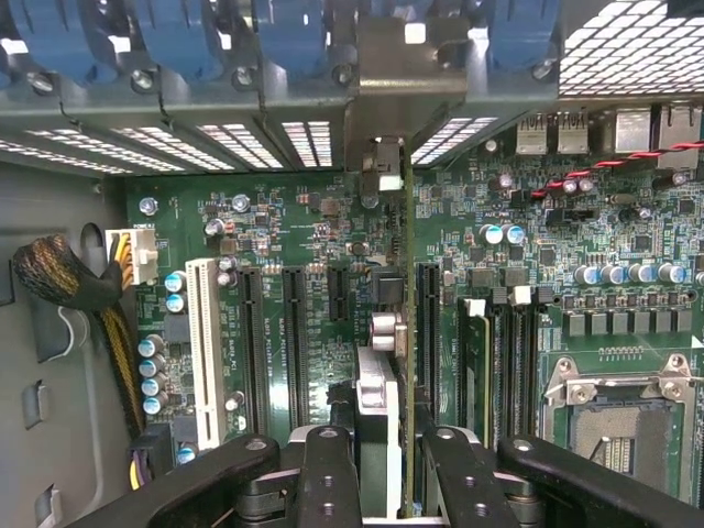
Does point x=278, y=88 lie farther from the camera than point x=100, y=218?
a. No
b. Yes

a

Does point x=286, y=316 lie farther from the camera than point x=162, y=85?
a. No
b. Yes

b

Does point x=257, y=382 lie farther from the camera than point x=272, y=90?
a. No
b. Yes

b

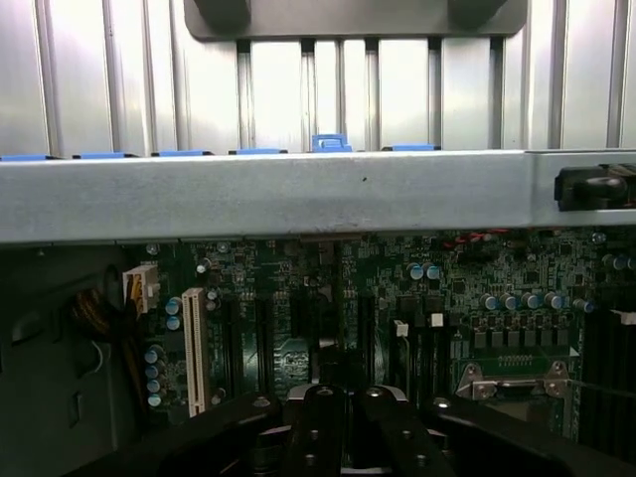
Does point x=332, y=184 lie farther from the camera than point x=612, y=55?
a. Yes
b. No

b

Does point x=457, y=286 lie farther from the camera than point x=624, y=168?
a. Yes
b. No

a

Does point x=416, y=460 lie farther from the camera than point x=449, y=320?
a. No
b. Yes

a

